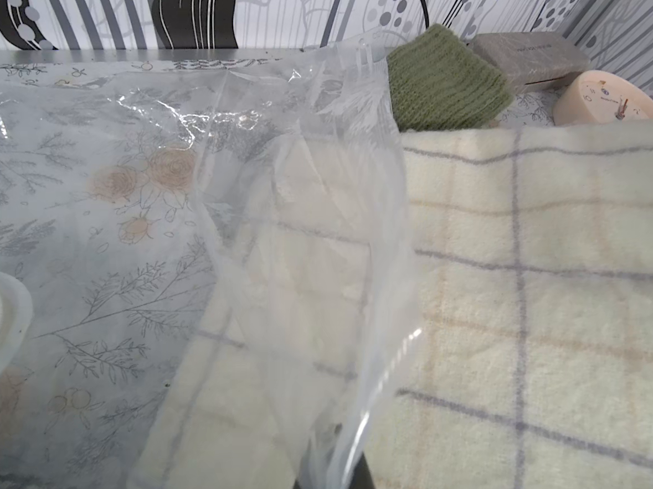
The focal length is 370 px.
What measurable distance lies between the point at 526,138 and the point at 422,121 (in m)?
0.106

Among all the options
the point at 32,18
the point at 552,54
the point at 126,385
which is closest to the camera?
the point at 126,385

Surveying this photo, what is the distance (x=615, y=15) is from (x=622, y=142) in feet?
1.380

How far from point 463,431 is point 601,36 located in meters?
0.594

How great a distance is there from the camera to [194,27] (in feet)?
1.138

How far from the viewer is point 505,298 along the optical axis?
0.172 m

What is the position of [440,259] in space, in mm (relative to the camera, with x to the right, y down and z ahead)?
(58, 7, 192)

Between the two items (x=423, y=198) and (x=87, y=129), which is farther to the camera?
(x=87, y=129)

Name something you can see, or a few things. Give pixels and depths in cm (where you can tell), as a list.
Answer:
- vacuum bag (296, 201)
- pale round clock (606, 101): 42.4 cm

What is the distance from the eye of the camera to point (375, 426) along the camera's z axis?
0.149m

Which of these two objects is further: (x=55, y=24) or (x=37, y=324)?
(x=55, y=24)

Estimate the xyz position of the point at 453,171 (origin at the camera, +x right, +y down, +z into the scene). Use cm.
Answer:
(7.6, -4.2, 22.4)

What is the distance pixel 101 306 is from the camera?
222 mm

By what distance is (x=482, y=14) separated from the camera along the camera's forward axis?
45.7 cm

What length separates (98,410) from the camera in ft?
0.651

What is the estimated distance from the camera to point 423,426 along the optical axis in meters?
0.148

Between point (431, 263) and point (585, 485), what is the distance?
0.099 metres

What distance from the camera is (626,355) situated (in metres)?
0.147
